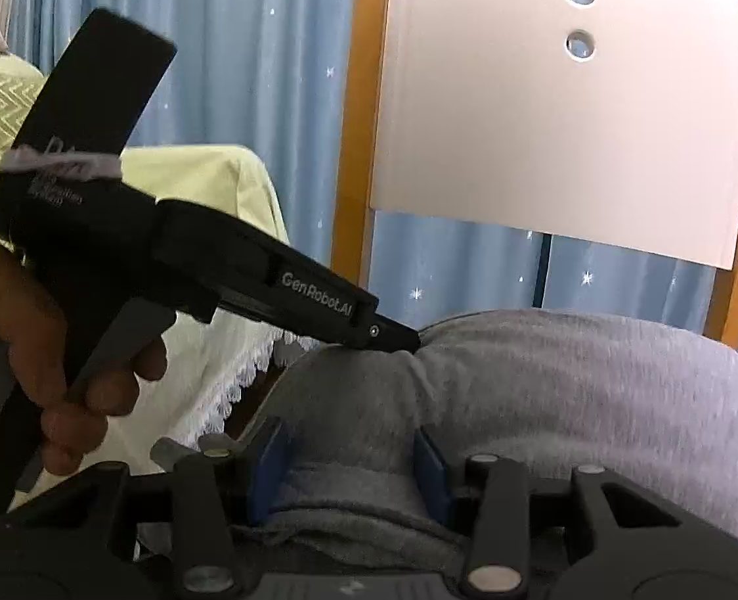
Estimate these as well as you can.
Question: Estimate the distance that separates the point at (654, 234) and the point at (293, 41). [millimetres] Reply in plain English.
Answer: As the crow flies, the point at (654, 234) to the point at (293, 41) is 919 mm.

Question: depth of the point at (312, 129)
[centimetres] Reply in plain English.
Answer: The point at (312, 129) lies at roughly 106.2 cm from the camera.

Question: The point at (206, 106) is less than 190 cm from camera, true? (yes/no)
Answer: Yes

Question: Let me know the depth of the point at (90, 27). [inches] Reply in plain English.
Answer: The point at (90, 27) sits 5.1 in from the camera.

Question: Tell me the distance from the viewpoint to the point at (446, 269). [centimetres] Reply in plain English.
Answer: The distance between the lens and the point at (446, 269) is 114.8 cm.

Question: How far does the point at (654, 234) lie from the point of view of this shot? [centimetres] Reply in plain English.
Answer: The camera sees the point at (654, 234) at a depth of 34.2 cm.

